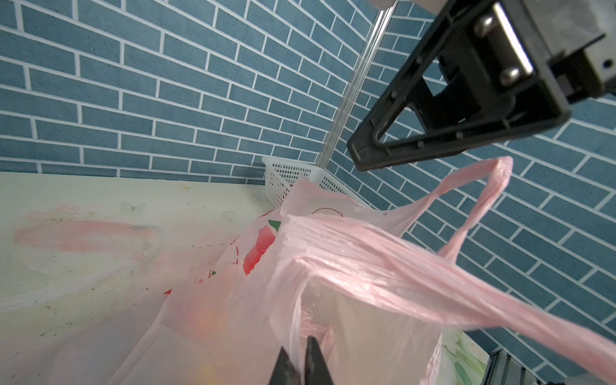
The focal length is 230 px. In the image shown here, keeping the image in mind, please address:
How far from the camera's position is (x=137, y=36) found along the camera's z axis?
1.478ft

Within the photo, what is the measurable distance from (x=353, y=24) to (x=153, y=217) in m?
0.739

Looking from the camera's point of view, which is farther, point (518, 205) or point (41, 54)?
point (518, 205)

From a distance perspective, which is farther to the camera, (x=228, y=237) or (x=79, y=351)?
(x=228, y=237)

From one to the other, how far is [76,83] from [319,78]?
0.582 meters

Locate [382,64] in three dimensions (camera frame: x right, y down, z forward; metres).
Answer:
(0.234, -0.378, 0.773)

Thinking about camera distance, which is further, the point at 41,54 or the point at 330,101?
the point at 330,101

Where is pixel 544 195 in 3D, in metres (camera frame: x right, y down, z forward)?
(0.507, 0.007, 0.515)

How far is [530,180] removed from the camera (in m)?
0.533

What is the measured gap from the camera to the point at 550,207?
20.02 inches

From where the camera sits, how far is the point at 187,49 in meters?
0.507

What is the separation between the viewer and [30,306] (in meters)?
0.245

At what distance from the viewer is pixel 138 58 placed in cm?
46.4

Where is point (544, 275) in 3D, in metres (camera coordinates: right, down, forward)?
(0.515, 0.170, 0.511)

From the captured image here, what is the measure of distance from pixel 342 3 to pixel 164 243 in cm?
72.3

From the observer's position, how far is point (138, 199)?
0.461 metres

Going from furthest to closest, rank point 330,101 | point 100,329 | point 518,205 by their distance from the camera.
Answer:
point 330,101
point 518,205
point 100,329

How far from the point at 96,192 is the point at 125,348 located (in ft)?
1.053

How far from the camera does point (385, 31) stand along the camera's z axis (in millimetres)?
761

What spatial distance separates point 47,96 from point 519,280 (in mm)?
1028

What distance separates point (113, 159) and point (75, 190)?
114 mm

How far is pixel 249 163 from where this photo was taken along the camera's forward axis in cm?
73.7

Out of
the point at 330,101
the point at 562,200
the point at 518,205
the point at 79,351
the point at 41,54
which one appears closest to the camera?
the point at 79,351
